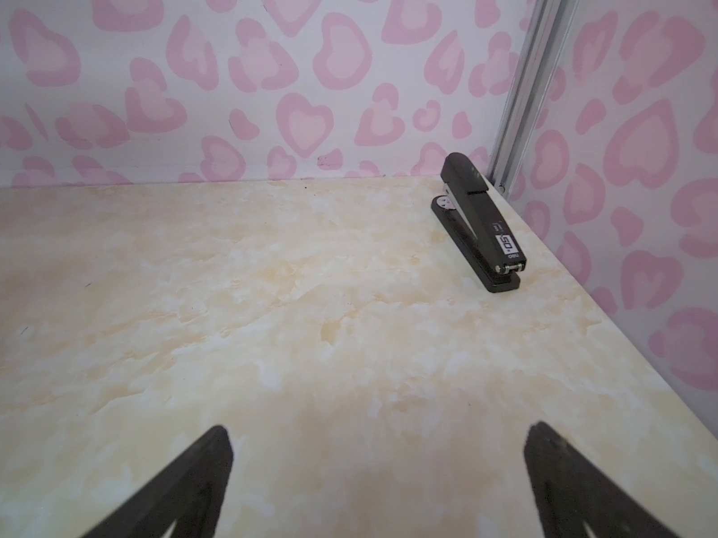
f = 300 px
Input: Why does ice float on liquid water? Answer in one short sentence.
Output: Ice floats because it is less dense than liquid water.
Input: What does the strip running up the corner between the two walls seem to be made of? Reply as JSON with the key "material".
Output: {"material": "metal"}
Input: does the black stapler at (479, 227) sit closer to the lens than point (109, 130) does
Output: yes
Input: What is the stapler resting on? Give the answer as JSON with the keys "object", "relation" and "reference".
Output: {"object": "stapler", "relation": "on", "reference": "tabletop"}
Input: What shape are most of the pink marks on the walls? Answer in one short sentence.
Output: Most of the pink marks are heart-shaped.
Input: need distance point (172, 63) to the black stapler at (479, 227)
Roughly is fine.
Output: 38 cm
